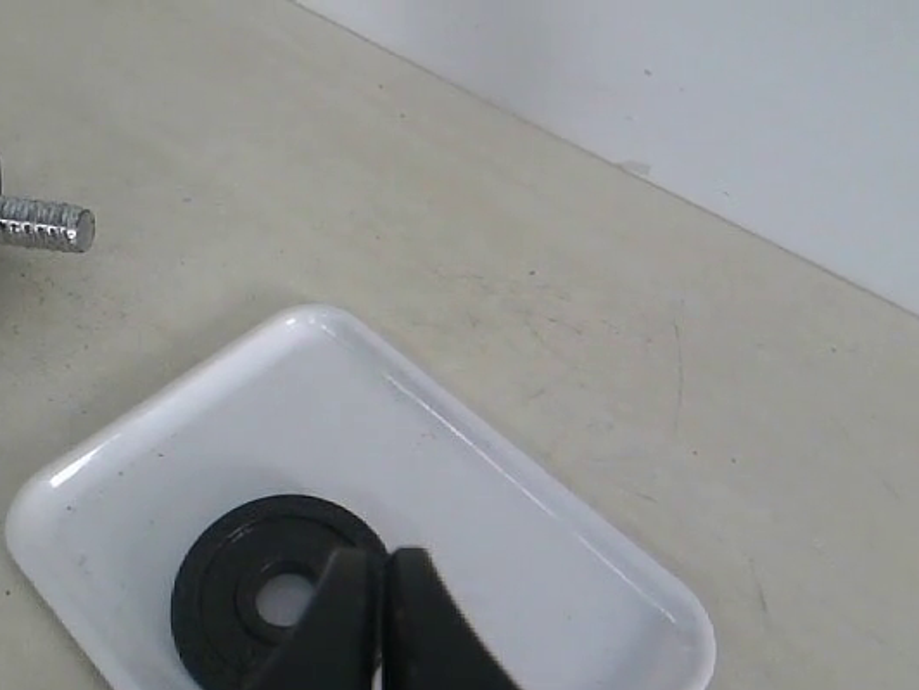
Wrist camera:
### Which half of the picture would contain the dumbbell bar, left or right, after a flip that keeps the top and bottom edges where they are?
right

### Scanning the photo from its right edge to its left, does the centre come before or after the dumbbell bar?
before

